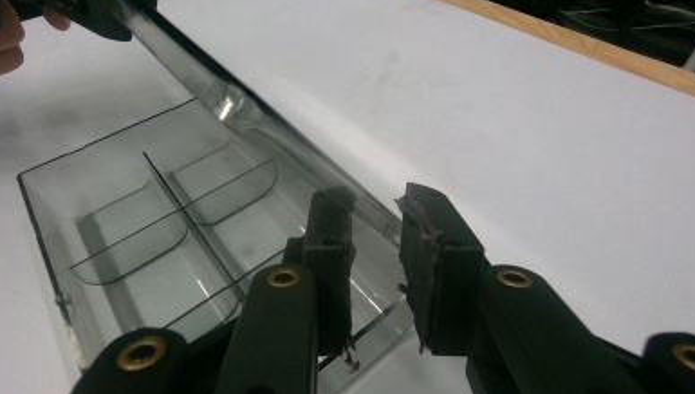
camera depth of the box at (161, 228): 8.9 inches
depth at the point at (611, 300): 7.7 inches
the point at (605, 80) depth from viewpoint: 12.6 inches
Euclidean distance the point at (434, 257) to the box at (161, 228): 7.6 inches
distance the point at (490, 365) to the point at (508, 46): 14.0 inches
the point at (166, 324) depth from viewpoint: 7.4 inches
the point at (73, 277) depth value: 7.5 inches
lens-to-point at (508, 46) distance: 14.2 inches
